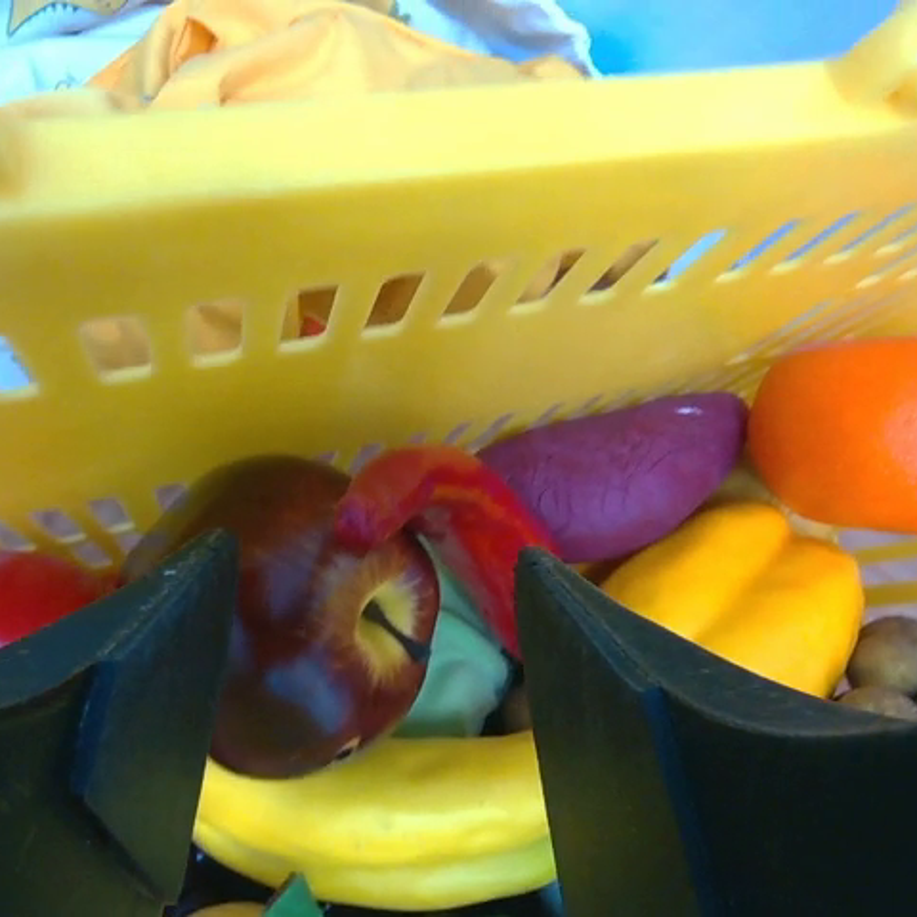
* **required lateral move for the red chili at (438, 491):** right
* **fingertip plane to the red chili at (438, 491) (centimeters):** 1.3
